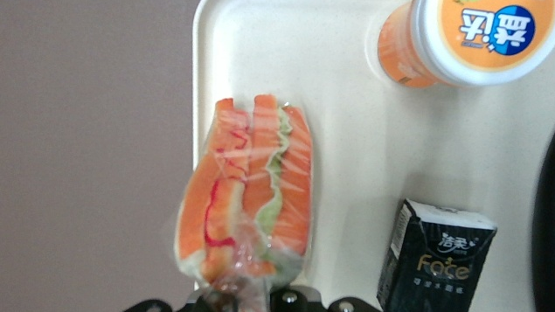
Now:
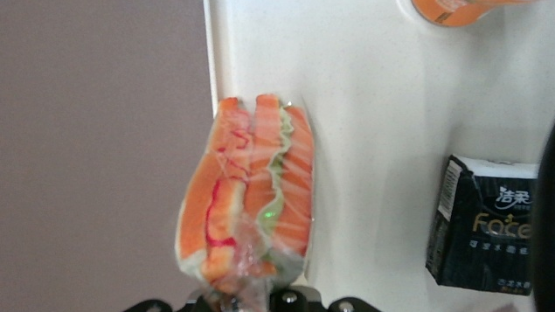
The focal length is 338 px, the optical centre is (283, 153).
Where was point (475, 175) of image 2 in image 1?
[422, 220]
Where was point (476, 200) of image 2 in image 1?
[422, 243]
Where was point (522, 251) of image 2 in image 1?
[458, 290]
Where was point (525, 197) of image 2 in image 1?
[463, 244]
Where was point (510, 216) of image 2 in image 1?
[450, 259]
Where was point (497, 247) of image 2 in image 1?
[437, 286]
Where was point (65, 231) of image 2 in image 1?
[39, 241]
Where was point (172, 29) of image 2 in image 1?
[162, 63]
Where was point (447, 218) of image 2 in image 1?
[397, 257]
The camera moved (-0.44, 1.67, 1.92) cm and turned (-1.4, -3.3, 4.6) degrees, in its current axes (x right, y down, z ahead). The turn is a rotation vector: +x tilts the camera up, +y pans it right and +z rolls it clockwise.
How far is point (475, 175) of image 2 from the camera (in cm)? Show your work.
Same point in image 1: (422, 220)
Lens distortion: small
Without the rotation = (422, 220) rotated by (1.4, 3.3, -4.6) degrees = (449, 201)
Disparity in x = 449 - 475 = -26 px
Pixels from centre = 449 - 283 = 166 px
Depth = (focal length × move right - pixels from centre × move ahead) / disparity = (338 × (-0.44) - 166 × 1.92) / (-26) = (-148.72 - 318.72) / (-26) = -467.44 / (-26) = 18.0 cm
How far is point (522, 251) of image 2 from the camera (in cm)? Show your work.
Same point in image 1: (458, 290)
Lens distortion: small
Without the rotation = (458, 290) rotated by (1.4, 3.3, -4.6) degrees = (492, 269)
Disparity in x = 492 - 522 = -30 px
Pixels from centre = 492 - 283 = 209 px
Depth = (focal length × move right - pixels from centre × move ahead) / disparity = (338 × (-0.44) - 209 × 1.92) / (-30) = (-148.72 - 401.28) / (-30) = -550 / (-30) = 18.3 cm
